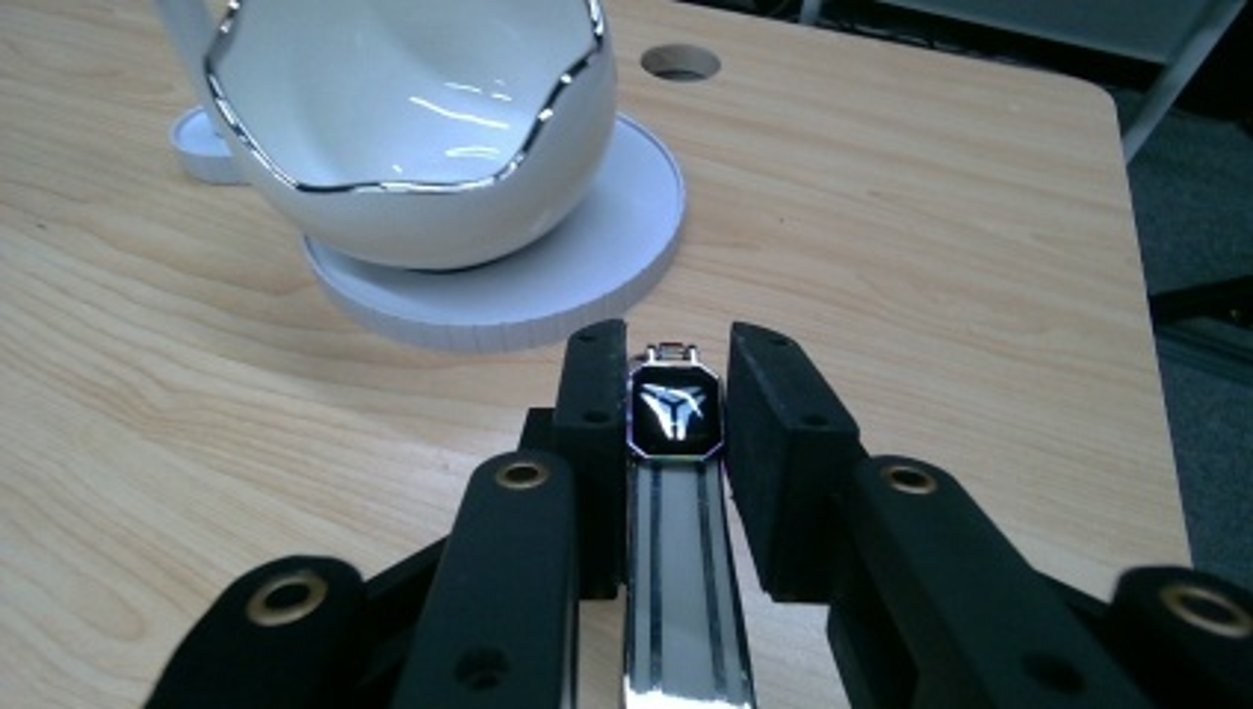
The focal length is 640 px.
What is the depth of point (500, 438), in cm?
22.0
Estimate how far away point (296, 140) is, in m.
0.25
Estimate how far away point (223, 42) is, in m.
0.21
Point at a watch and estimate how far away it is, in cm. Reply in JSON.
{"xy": [684, 615], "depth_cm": 7.4}
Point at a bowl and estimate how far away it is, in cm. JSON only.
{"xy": [415, 110], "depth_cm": 27.3}
